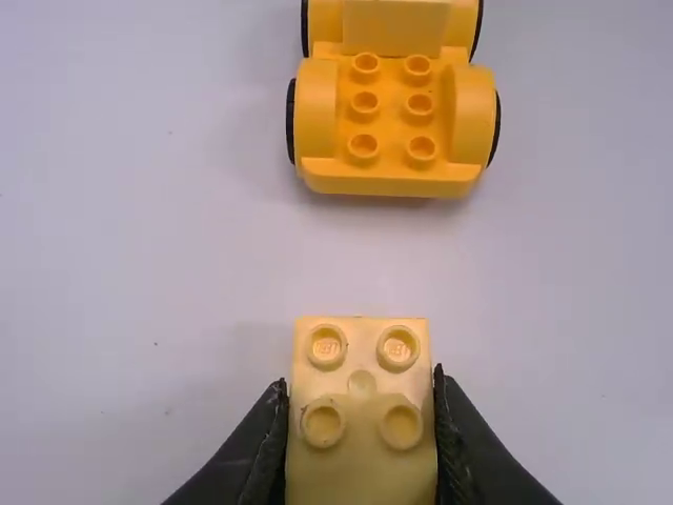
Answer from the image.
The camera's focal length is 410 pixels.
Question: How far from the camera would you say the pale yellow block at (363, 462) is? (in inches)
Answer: 3.4

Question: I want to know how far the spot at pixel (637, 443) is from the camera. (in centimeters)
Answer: 10.4

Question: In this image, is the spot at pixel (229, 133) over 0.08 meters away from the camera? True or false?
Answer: true

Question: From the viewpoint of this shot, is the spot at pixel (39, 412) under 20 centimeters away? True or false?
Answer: true

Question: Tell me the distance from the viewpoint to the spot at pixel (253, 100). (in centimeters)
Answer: 15.0

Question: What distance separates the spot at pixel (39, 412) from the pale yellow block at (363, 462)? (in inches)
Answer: 3.4

